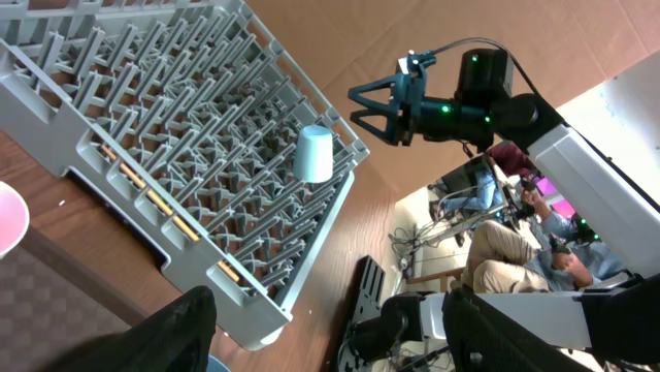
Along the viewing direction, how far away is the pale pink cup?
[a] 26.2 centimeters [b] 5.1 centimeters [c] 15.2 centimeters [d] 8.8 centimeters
[a] 26.2 centimeters
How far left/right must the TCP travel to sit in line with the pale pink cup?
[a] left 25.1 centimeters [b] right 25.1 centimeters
[a] left 25.1 centimeters
